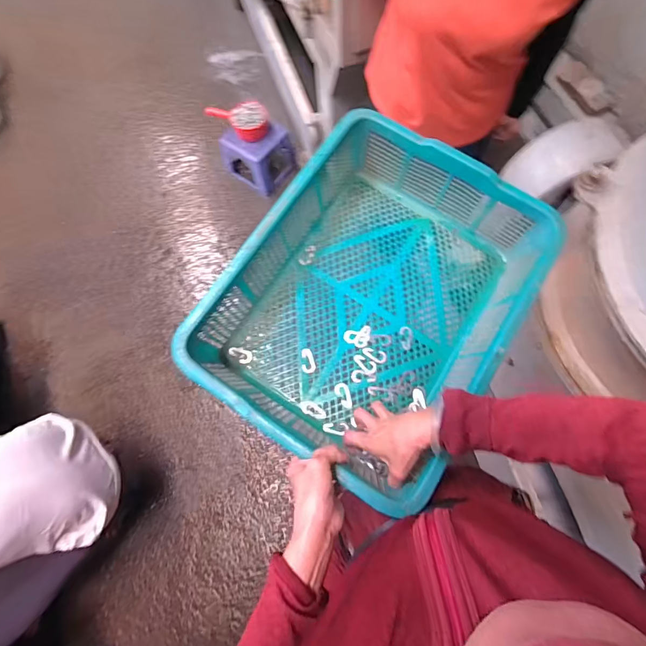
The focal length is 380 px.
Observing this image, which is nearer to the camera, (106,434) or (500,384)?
(500,384)

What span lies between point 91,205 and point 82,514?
1.320m

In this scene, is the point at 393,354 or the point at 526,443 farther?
the point at 393,354

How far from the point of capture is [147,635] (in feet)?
4.232

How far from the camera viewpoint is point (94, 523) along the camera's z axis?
1074 mm

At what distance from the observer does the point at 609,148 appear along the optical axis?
73.6 cm

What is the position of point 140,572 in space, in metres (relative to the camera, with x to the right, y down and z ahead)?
(-0.601, 0.825, 1.340)

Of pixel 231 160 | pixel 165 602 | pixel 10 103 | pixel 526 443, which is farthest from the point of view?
pixel 10 103

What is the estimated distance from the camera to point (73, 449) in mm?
1085

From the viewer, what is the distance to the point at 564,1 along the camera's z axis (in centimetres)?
60.0

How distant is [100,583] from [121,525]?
0.586ft

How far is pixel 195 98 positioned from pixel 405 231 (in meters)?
1.874

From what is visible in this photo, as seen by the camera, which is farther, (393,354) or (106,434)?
(106,434)

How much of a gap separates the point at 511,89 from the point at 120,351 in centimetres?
158.8

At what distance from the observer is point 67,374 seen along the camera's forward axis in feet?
5.070

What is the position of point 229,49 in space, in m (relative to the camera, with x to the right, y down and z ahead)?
(-0.529, -1.570, 2.130)

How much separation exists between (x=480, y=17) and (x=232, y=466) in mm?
1447

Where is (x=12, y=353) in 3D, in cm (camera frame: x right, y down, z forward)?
(-122.7, 11.7, 157.2)

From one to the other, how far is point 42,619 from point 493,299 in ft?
5.579

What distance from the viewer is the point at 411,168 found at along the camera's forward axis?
0.613 m

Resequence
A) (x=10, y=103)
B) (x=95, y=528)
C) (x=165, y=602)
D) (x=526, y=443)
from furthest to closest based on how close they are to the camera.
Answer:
1. (x=10, y=103)
2. (x=165, y=602)
3. (x=95, y=528)
4. (x=526, y=443)

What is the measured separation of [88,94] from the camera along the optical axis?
200.0cm

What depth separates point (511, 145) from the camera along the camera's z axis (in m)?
1.020
